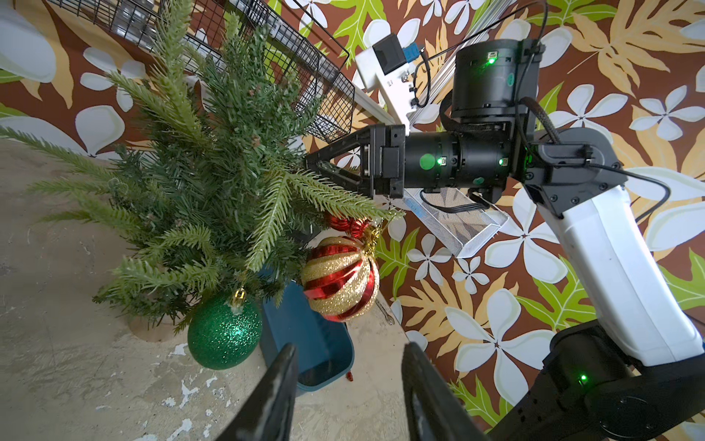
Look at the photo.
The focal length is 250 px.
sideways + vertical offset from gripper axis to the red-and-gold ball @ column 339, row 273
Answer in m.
Go 0.011 metres left and 0.058 metres down.
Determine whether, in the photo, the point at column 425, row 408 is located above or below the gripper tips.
In the photo, the point at column 425, row 408 is below the gripper tips.
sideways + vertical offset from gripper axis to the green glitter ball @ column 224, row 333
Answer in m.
Shift 0.098 metres left and 0.072 metres down.
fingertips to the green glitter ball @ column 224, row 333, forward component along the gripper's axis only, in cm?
Roughly 7.0 centimetres.
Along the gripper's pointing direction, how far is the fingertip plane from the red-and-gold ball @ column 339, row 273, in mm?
The red-and-gold ball @ column 339, row 273 is 120 millimetres ahead.
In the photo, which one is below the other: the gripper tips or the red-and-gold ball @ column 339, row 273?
The gripper tips appear below the red-and-gold ball @ column 339, row 273 in the photo.
